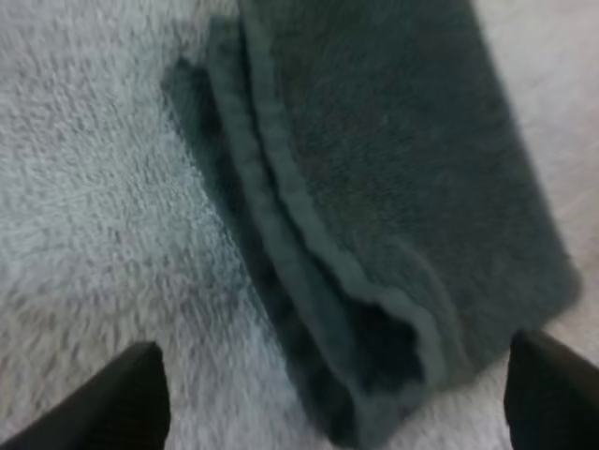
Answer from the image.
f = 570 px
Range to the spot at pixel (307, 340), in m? 0.181 meters
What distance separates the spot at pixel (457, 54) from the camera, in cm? 24.2 centimeters
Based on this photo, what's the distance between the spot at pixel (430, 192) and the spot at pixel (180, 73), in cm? 10.4 centimeters
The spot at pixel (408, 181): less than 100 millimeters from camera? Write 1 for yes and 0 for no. 0
